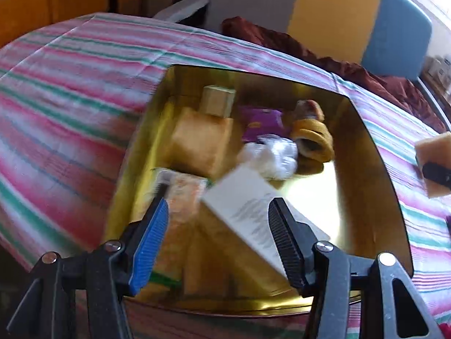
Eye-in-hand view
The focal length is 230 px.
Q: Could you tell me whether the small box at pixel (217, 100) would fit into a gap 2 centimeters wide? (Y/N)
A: N.
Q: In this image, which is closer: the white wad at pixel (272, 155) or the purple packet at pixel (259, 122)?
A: The white wad.
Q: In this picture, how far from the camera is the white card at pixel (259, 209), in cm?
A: 15.7 centimeters.
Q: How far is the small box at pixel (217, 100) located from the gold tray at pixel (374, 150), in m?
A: 0.206 meters.
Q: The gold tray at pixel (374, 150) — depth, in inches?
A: 9.3 inches.
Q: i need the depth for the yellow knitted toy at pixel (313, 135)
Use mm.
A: 252 millimeters.
